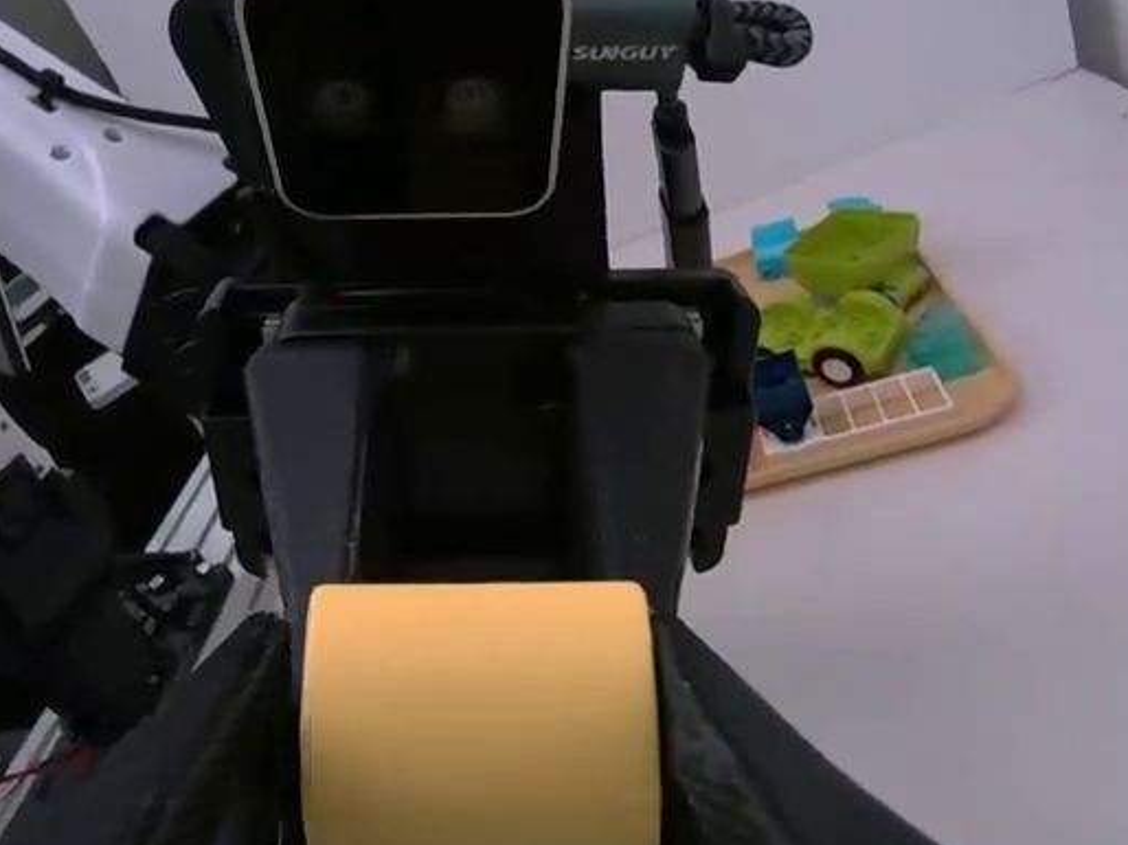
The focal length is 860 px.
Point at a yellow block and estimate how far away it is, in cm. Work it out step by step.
Pixel: (481, 718)
Endpoints: (303, 718), (657, 718)
Size in pixels = 657 - 303 = 354 px
True size ≈ 3.2 cm
Distance from the camera = focal length × true size / size in pixels = 860 × 3.2 / 354 = 7.8 cm
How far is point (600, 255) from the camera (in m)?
0.155
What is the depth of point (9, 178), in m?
0.258
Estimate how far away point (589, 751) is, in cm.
7.6
